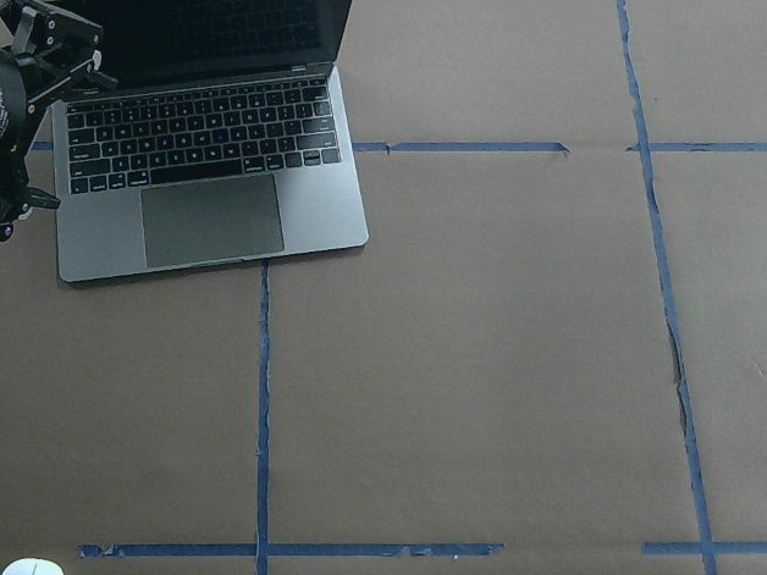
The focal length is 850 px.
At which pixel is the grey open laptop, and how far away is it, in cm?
(192, 125), 89.5 cm
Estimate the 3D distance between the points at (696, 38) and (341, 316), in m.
0.514
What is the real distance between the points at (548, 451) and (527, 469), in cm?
2.7
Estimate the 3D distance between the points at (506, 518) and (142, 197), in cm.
46.3
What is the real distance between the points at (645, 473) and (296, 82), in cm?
51.9
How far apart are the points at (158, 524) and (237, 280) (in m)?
0.240
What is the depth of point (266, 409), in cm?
79.9
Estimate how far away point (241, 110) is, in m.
0.900
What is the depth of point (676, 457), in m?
0.789
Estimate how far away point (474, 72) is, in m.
0.932
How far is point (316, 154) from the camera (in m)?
0.890
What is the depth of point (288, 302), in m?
0.837
